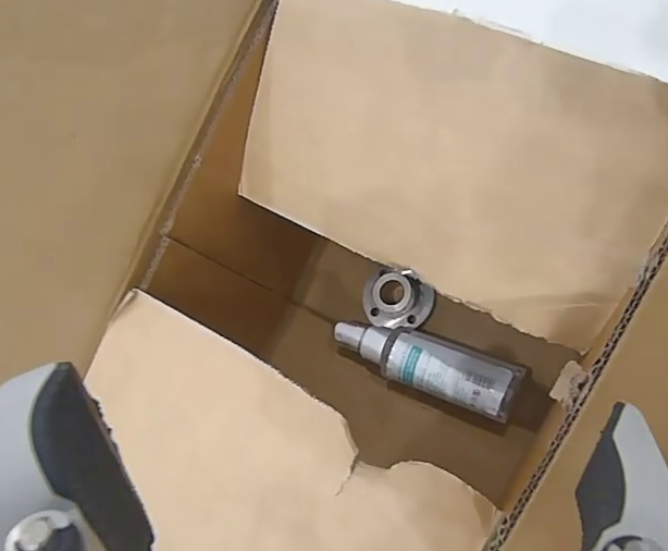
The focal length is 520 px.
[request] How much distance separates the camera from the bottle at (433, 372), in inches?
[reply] 13.7 in or so.
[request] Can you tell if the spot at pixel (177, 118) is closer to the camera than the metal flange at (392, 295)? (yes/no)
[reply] Yes.
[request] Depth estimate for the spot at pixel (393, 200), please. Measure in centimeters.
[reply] About 28.8 cm.
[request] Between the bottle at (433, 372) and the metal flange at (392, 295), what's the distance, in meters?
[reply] Somewhere around 0.081 m.
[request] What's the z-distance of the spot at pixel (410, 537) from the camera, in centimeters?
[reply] The camera is 21.4 cm from the spot at pixel (410, 537).
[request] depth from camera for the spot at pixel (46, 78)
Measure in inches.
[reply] Roughly 11.2 in.
